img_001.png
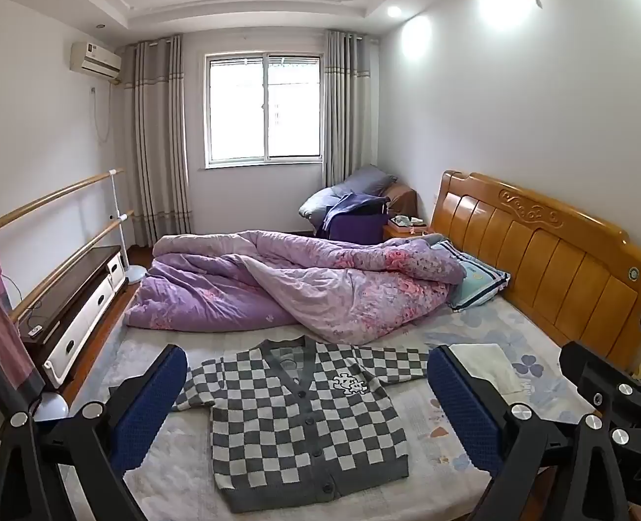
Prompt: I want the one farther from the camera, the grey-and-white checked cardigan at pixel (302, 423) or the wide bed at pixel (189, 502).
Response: the grey-and-white checked cardigan

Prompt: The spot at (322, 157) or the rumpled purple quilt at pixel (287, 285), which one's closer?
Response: the rumpled purple quilt at pixel (287, 285)

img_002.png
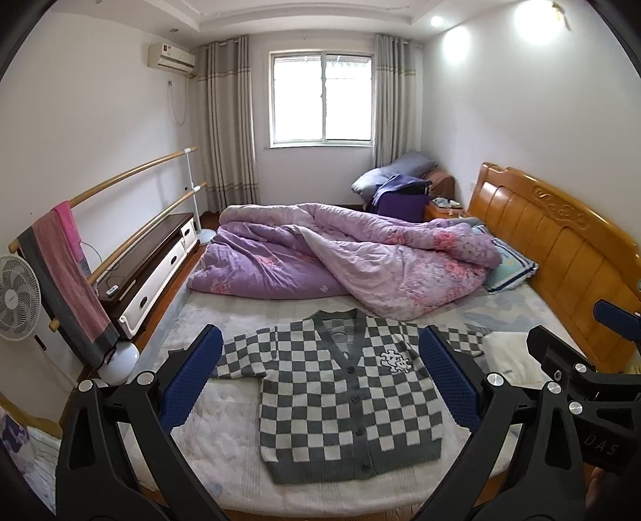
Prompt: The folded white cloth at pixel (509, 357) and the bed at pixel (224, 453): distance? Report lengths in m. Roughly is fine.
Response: 0.9 m

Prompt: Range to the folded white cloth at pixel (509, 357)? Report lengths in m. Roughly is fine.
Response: 0.6 m

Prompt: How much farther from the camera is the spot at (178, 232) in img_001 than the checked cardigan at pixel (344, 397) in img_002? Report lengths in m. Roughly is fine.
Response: 2.6 m

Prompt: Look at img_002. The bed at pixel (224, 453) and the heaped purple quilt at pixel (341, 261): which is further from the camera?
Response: the heaped purple quilt

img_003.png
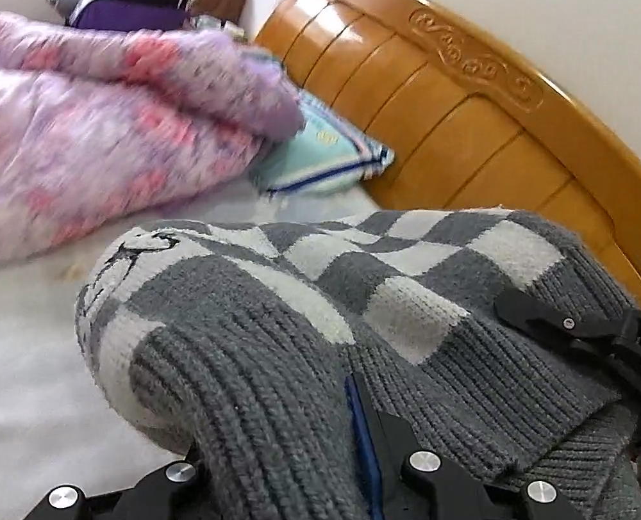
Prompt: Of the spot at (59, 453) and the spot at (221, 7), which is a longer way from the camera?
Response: the spot at (221, 7)

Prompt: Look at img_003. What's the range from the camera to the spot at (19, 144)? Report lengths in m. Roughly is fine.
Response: 0.5 m

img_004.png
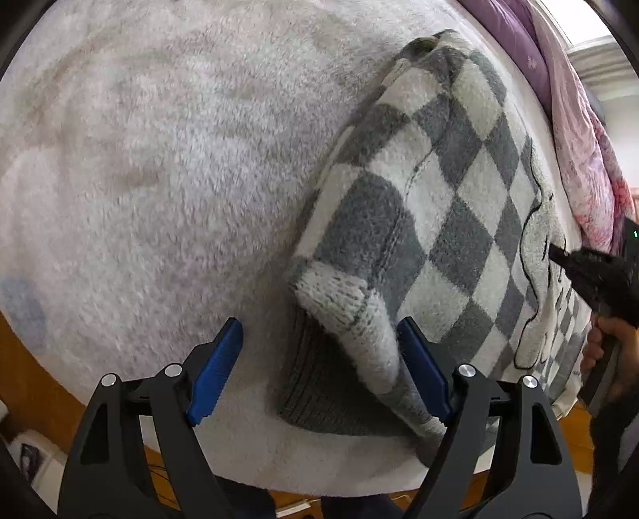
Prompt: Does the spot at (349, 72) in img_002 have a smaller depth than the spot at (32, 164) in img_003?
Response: no

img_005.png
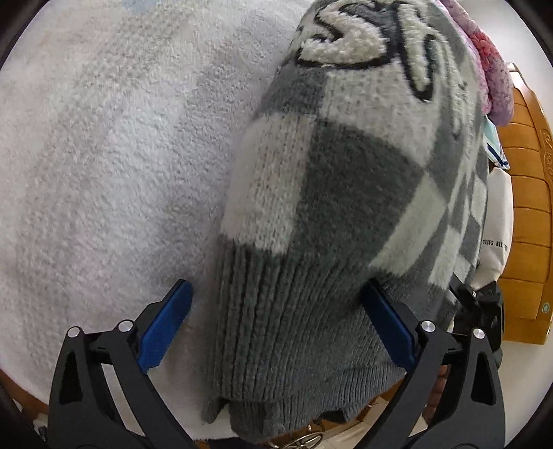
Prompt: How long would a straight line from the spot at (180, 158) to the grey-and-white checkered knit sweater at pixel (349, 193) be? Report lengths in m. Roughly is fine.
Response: 0.1 m

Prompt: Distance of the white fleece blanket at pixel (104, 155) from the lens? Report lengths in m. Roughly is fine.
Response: 0.1 m

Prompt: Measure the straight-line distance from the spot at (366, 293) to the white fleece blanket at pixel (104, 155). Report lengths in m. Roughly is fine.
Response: 0.2 m

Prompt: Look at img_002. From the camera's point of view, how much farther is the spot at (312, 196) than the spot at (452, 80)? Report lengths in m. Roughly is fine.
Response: 1.5 m

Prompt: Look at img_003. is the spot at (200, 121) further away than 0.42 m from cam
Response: yes

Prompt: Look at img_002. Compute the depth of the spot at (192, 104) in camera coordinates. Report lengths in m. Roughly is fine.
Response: 2.5 m

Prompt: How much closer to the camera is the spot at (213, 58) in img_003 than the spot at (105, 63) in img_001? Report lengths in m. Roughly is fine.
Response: 1.3 m

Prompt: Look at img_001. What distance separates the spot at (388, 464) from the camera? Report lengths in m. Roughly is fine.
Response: 0.7 m

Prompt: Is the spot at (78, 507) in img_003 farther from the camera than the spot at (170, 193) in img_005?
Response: no

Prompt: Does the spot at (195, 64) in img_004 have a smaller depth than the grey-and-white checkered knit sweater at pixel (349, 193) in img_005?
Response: no

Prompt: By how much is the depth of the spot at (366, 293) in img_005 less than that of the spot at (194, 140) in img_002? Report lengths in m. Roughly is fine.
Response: 2.6 m

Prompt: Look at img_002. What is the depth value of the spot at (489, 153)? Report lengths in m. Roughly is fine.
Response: 1.6 m

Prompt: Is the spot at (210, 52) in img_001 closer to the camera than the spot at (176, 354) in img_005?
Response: no

